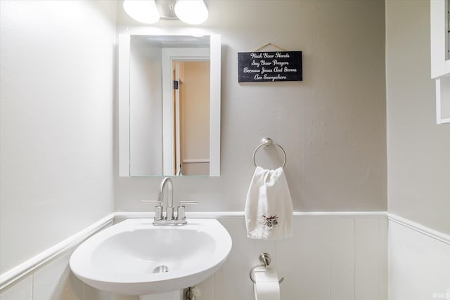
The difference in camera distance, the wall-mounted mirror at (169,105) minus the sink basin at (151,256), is 0.155 metres.
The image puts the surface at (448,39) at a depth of 0.725 metres.
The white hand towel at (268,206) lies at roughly 1.060 metres from the camera.
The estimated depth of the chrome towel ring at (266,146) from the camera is 1.162 metres.
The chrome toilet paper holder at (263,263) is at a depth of 1.119 metres.
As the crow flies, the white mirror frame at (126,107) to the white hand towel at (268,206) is 0.780 metres.
